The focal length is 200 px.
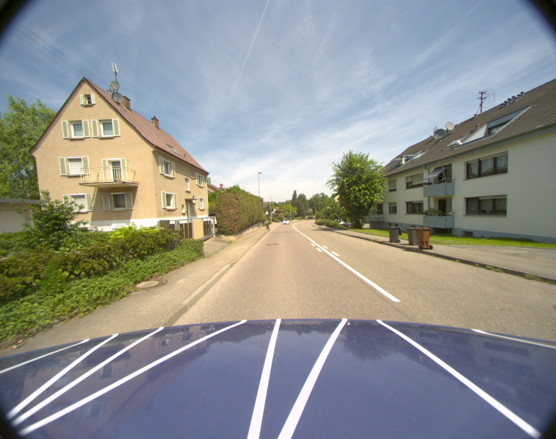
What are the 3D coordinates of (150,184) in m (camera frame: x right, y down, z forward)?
(-9.58, -2.72, 14.50)

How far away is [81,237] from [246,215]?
10.0 metres

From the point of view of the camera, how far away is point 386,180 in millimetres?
24492

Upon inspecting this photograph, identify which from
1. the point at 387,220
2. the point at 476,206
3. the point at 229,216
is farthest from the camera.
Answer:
the point at 387,220

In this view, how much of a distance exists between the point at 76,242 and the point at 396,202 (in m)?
26.3

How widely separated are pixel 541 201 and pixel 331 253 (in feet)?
38.5

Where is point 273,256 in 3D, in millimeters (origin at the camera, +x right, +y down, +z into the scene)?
(-252, 1576, 8858)

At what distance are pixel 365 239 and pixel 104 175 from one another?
20.0 metres

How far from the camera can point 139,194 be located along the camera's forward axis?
47.8 ft

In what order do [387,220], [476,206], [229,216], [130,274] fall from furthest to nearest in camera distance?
[387,220], [476,206], [229,216], [130,274]

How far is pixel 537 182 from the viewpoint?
412 inches

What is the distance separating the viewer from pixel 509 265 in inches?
237

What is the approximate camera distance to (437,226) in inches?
636

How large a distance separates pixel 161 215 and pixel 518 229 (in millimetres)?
23551

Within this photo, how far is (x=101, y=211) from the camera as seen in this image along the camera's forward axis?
14.7 metres

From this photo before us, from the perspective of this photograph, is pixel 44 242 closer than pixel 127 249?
No

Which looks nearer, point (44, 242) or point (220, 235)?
point (44, 242)

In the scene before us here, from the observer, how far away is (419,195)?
1907 cm

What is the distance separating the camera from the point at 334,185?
23.5 metres

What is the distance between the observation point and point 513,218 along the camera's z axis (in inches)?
458

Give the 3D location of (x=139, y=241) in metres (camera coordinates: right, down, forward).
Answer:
(-3.78, 0.55, 5.27)

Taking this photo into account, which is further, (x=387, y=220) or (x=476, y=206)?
(x=387, y=220)

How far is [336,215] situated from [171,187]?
2306cm
